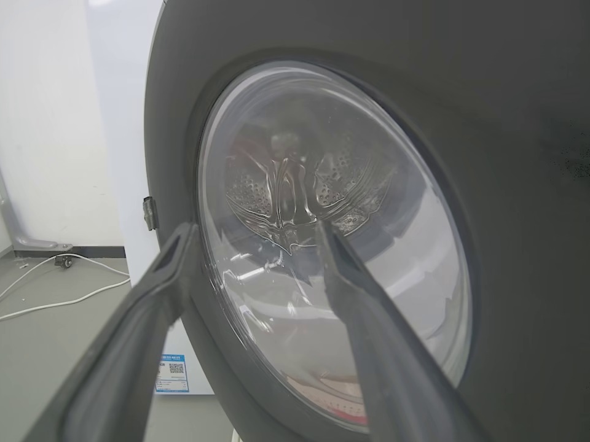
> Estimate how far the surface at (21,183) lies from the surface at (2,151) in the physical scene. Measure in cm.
roughly 12.3 cm
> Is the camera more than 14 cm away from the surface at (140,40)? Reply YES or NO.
YES
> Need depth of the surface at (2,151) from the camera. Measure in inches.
roughly 35.7 in
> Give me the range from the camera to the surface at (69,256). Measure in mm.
roughly 1066 mm
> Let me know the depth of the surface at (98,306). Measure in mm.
roughly 882 mm
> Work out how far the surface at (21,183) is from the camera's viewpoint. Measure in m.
roughly 0.958 m
